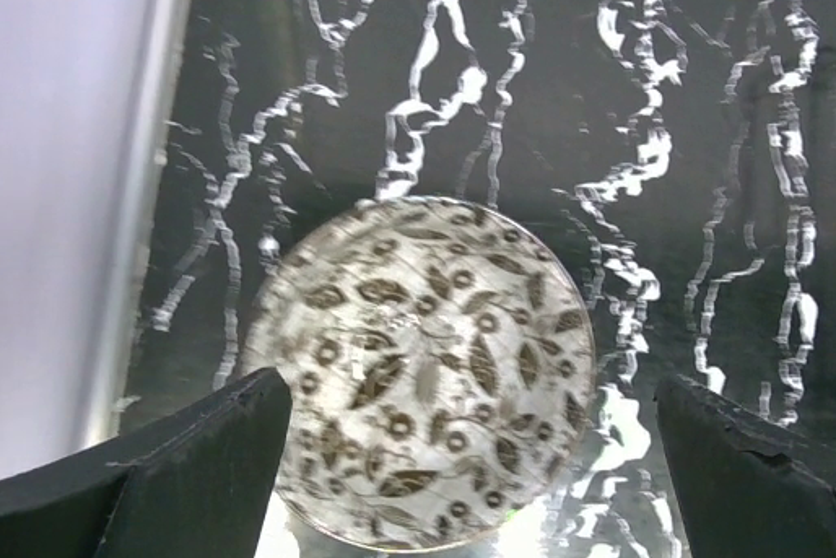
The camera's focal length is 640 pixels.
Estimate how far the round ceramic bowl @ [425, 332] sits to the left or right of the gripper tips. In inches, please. left: 0.9 in
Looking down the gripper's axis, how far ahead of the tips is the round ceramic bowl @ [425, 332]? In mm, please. around 73 mm
